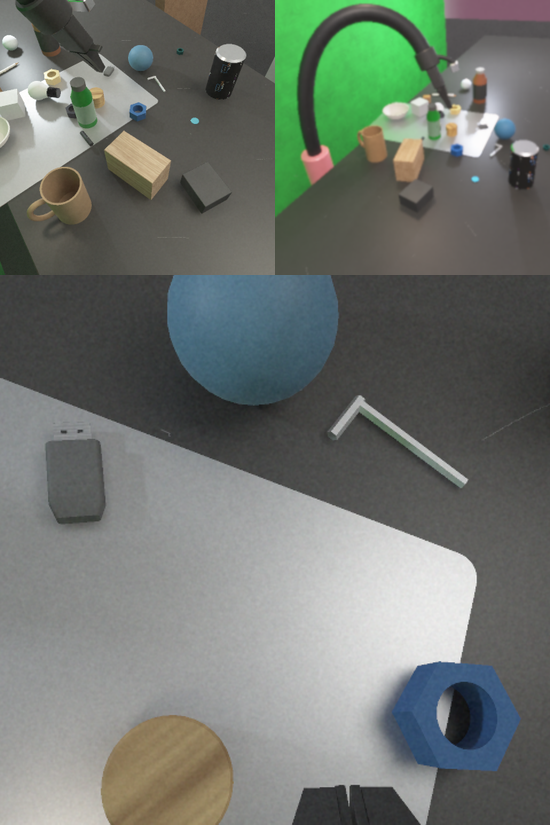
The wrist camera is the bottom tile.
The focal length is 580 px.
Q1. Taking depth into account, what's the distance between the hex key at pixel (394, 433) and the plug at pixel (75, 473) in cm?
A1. approx. 14.0 centimetres

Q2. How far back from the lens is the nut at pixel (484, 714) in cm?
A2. approx. 22.8 centimetres

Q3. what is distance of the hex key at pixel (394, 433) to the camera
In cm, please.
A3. approx. 26.6 centimetres

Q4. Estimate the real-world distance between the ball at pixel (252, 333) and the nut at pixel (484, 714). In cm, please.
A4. approx. 16.9 centimetres

